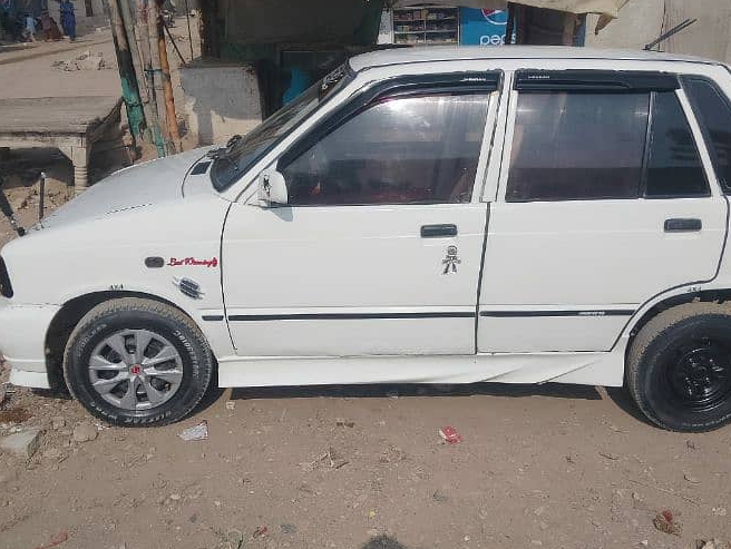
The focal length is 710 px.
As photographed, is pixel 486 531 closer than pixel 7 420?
Yes

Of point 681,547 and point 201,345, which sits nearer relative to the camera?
point 681,547

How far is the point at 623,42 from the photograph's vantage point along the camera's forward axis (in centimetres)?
1280

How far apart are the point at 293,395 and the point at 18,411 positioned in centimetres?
145

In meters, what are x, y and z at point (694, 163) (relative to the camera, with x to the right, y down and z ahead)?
(1.54, -0.52, 3.27)

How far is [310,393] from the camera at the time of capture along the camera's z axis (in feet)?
13.2

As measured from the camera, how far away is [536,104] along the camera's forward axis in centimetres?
328

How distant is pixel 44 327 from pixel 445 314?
1.92 m

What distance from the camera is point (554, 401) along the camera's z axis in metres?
3.95

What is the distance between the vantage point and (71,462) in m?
3.54

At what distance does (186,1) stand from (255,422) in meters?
8.42

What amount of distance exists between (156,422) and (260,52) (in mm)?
8011

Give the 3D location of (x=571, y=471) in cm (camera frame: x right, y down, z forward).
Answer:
(98, 94, 340)

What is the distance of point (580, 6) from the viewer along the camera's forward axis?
20.0ft

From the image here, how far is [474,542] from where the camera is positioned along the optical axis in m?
2.98

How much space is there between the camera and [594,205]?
3.26 meters

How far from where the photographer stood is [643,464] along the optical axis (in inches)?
135

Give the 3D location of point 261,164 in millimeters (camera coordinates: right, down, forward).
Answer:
(-485, -516, 3340)

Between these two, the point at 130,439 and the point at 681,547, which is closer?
the point at 681,547

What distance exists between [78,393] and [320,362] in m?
1.20

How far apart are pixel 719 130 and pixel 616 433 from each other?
1592mm
